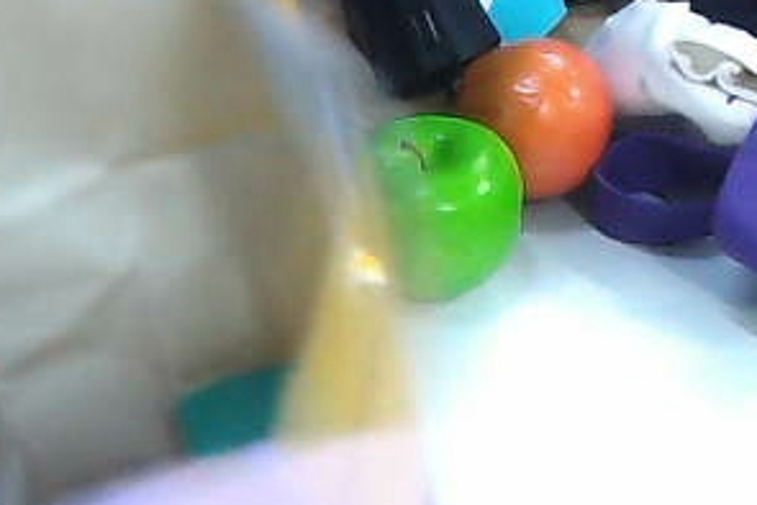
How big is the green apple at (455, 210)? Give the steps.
Real size ≈ 7.6 cm
Edge pixels: (436, 116), (471, 286)
Apparent size = √((471 - 436)² + (286 - 116)²) = 174 px
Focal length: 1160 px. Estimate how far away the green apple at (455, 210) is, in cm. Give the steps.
Depth = focal length × real size / apparent size = 1160 × 7.6 / 174 = 50.7 cm
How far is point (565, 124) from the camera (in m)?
0.530
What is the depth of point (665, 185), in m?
0.535
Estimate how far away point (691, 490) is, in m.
0.440
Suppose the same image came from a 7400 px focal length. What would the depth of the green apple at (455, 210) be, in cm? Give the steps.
Depth = focal length × real size / apparent size = 7400 × 7.6 / 174 = 323.2 cm
